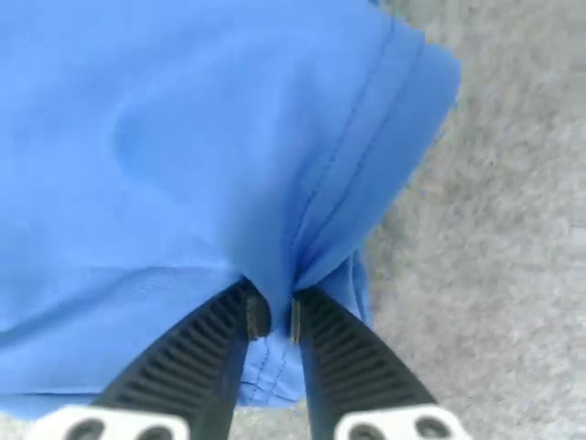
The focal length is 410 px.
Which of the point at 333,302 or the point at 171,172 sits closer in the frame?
the point at 333,302

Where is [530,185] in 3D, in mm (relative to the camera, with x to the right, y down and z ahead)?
(86, -13, 156)

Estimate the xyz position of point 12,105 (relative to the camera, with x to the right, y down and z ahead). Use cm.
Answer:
(-9.6, -3.8, 13.7)

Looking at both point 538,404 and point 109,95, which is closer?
point 109,95

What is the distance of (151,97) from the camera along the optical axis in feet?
0.45

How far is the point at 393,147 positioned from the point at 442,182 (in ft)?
0.09

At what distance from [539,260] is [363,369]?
11.0 centimetres

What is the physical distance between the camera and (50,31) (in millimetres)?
132

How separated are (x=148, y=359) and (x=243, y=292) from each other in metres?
0.04

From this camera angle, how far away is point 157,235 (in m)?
0.15

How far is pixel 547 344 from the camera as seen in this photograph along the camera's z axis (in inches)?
6.95

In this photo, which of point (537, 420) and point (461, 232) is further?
point (537, 420)

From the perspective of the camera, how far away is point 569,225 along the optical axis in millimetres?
160

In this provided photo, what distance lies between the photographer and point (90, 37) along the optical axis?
0.13 metres

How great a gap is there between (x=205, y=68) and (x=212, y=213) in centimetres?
4.8

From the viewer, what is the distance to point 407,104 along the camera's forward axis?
0.449ft

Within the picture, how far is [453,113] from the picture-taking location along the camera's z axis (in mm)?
147

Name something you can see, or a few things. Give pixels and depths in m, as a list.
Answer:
- blue shirt (210,156): 0.141 m
